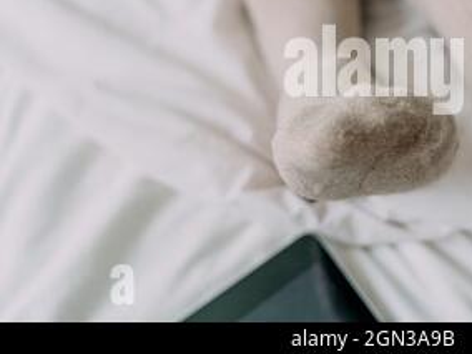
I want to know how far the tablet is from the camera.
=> 666 millimeters
